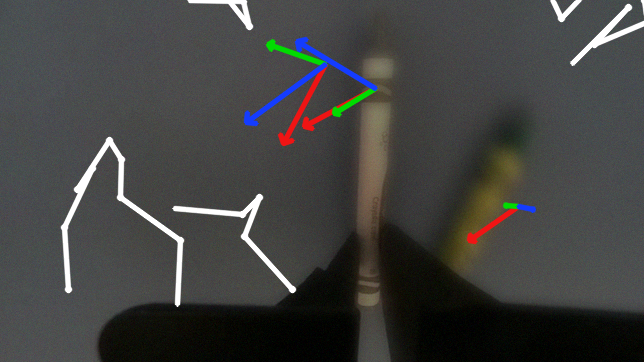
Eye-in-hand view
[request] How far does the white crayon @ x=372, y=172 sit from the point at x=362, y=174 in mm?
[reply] 3
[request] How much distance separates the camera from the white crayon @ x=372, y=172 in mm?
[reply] 92
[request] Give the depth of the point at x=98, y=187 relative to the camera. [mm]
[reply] 108
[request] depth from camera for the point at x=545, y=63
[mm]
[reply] 95
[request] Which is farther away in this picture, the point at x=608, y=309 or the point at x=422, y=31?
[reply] point at x=608, y=309
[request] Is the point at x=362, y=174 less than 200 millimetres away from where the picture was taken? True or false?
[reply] true
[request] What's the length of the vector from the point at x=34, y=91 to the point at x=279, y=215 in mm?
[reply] 84
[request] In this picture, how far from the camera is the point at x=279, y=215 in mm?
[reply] 110
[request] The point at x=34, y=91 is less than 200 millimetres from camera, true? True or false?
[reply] true
